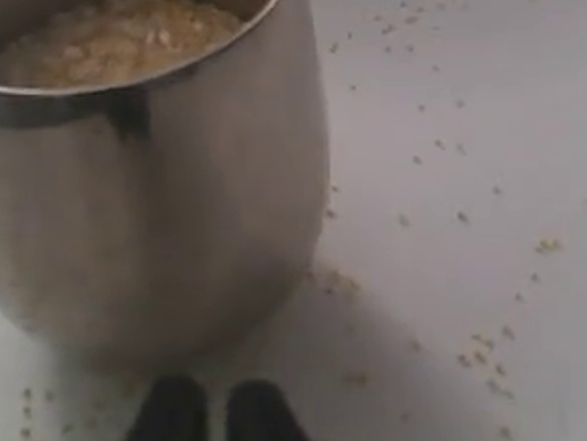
Operator: Tell me the distance from the viewpoint to the spot at pixel (71, 353). Use centimeters. Reply in plain English.
Robot: 18.7 cm or so.
Operator: Tell me the distance from the viewpoint to the spot at pixel (316, 367). Use centimeters. Reply in plain English.
Robot: 19.8 cm or so.
Operator: Tell me the distance from the viewpoint to the spot at pixel (545, 220). Use centimeters. Reply in plain English.
Robot: 22.1 cm or so.
Operator: Tell me the distance from the viewpoint to the spot at pixel (352, 91). Use centimeters. Reply in plain English.
Robot: 25.7 cm or so.
Operator: Tell me the distance from the viewpoint to the spot at pixel (13, 43). Use centimeters. Reply in plain English.
Robot: 19.1 cm or so.
Operator: Tell me the distance from the viewpoint to the spot at pixel (503, 164). Use centimeters. Reply in plain English.
Robot: 23.4 cm or so.
